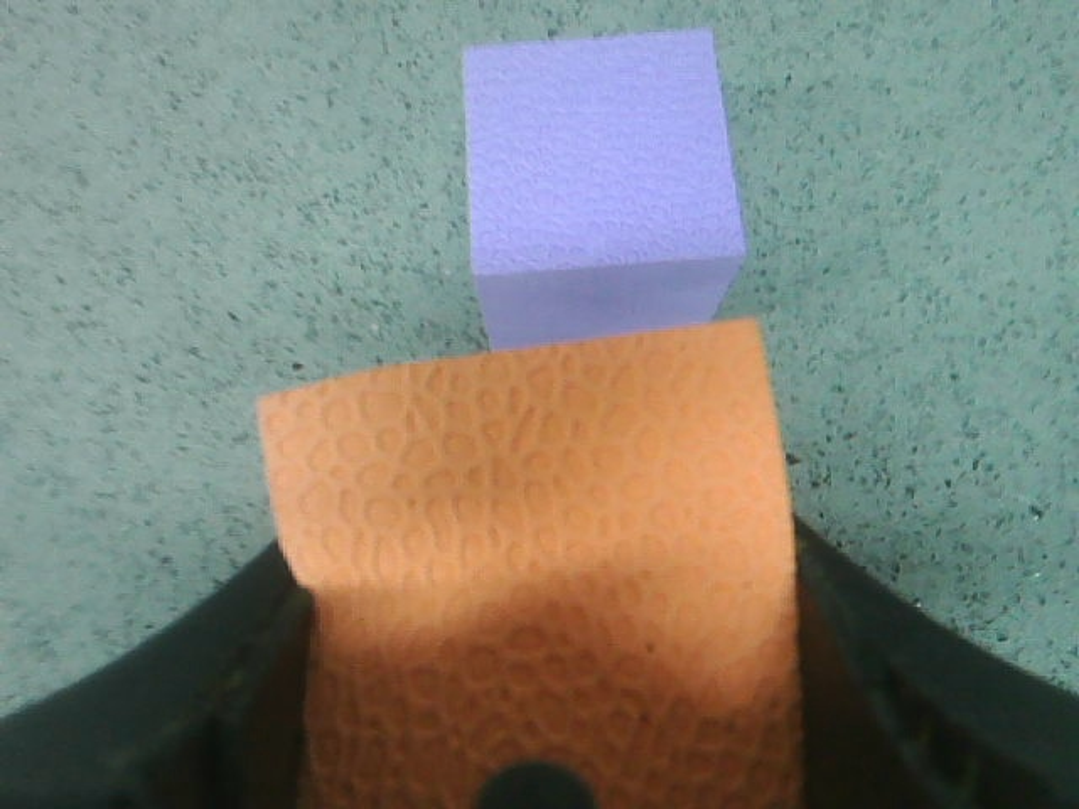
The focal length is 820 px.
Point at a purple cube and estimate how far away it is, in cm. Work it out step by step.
Pixel: (609, 231)
Edges: (471, 199), (733, 176)
Size in pixels = sqrt((733 - 471)**2 + (199 - 176)**2) = 263 px
True size ~ 5.8 cm
Distance from the camera = focal length * true size / size in pixels = 820 * 5.8 / 263 = 18.1 cm
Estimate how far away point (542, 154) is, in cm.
18.7
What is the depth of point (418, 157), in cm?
25.6
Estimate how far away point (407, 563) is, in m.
0.092
